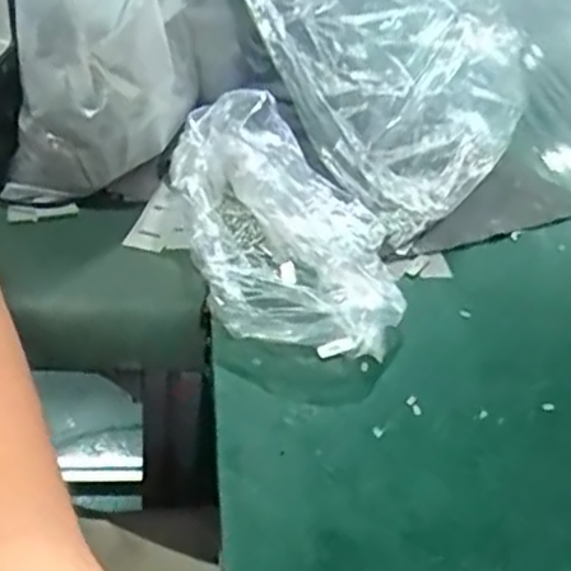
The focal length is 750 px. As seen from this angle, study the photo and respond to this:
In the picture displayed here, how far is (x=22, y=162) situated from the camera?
0.483m

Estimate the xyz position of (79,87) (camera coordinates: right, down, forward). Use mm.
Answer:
(-126, -121, 455)

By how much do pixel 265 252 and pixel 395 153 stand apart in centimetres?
16.4

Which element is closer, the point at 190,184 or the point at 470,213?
the point at 190,184

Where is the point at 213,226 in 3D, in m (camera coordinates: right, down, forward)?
(-0.045, -0.037, 0.463)

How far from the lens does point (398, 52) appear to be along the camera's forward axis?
626 mm

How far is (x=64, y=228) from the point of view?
475 millimetres

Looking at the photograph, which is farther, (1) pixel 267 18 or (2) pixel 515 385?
(1) pixel 267 18

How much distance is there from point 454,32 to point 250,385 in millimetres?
389

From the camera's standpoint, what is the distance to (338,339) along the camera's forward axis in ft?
1.406

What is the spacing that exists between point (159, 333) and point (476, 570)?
8.17 inches

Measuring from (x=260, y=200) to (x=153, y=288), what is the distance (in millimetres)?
91

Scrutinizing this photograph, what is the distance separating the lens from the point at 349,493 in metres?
0.361

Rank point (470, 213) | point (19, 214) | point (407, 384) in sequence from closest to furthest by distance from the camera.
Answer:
point (407, 384), point (19, 214), point (470, 213)

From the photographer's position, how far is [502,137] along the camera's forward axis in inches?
24.85

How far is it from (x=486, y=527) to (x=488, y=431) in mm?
60

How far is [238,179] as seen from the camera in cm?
49.1

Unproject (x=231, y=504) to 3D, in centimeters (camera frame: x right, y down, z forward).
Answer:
(-2.6, 10.4, 34.9)

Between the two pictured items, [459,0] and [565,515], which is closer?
[565,515]

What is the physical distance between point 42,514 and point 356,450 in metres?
0.173

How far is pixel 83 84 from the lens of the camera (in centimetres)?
45.5

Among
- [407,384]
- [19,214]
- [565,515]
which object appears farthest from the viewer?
[19,214]

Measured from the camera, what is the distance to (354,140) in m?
0.565
